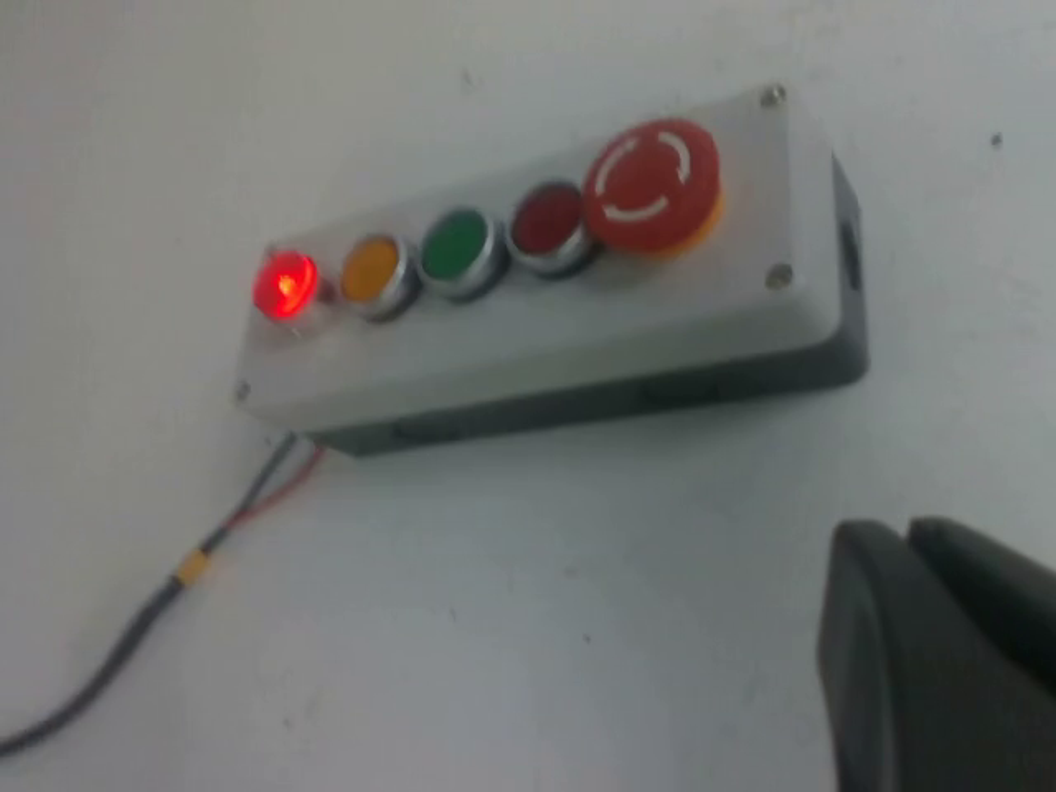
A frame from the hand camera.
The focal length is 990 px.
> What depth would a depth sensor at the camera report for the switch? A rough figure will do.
Roughly 33 cm.
